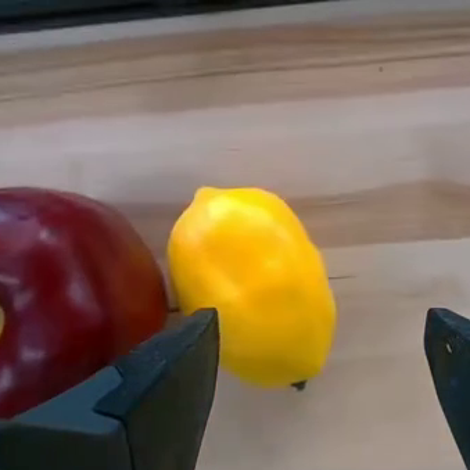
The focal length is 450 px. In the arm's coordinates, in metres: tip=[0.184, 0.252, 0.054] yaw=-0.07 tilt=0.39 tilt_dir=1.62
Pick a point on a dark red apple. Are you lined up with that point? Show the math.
Dark red apple: pixel (6, 300)
Going straight down, the gripper lands at: (325, 319)
Gap right in the picture ≈ -0.073 m
Gap up in the picture ≈ 0.009 m
Picture right, in the arm's axes = (cos(yaw), sin(yaw)) = (cos(-0.07), sin(-0.07)) = (0.998, -0.070)
Picture up, in the arm's axes = (-sin(yaw), cos(yaw)) = (0.070, 0.998)
Move = gap right × picture right + gap up × picture up = -0.073 × (0.998, -0.070) + 0.009 × (0.070, 0.998) = (-0.072, 0.014) m
New position = tip + move = (0.184, 0.252) + (-0.072, 0.014) = (0.112, 0.266) m
Distance to move = √((-0.072)² + 0.014²) = 0.073 m
Lined up (within 0.02 m)? 0.073 ≥ 0.02, so no
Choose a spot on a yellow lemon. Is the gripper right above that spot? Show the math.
Yellow lemon: pixel (254, 286)
Going straight down, the gripper lands at: (325, 319)
Gap right in the picture ≈ -0.021 m
Gap up in the picture ≈ 0.011 m
Picture right, in the arm's axes = (cos(yaw), sin(yaw)) = (cos(-0.07), sin(-0.07)) = (0.998, -0.070)
Picture up, in the arm's axes = (-sin(yaw), cos(yaw)) = (0.070, 0.998)
Move = gap right × picture right + gap up × picture up = -0.021 × (0.998, -0.070) + 0.011 × (0.070, 0.998) = (-0.020, 0.012) m
New position = tip + move = (0.184, 0.252) + (-0.020, 0.012) = (0.164, 0.264) m
Distance to move = √((-0.020)² + 0.012²) = 0.023 m
Lined up (within 0.02 m)? 0.023 ≥ 0.02, so no
